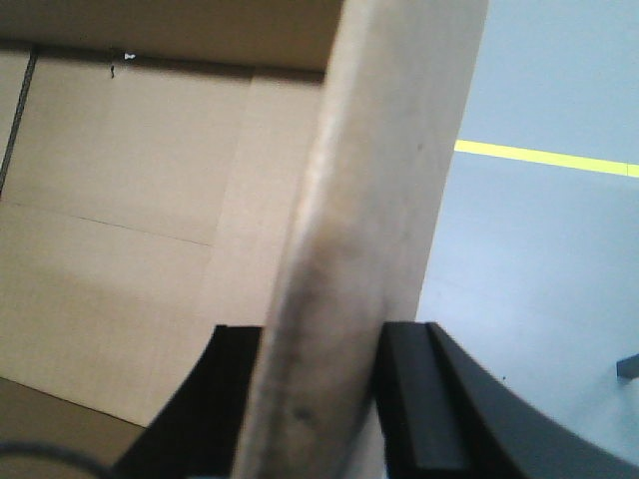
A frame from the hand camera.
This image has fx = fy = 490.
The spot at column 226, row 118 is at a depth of 14.5 inches.
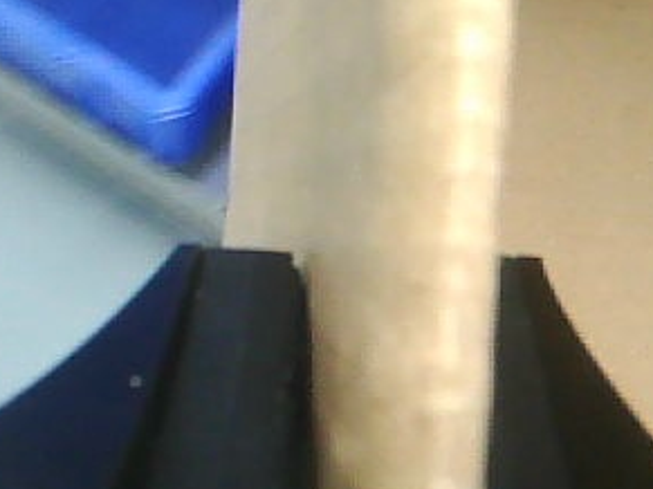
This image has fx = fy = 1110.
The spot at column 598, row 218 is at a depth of 12.4 inches.
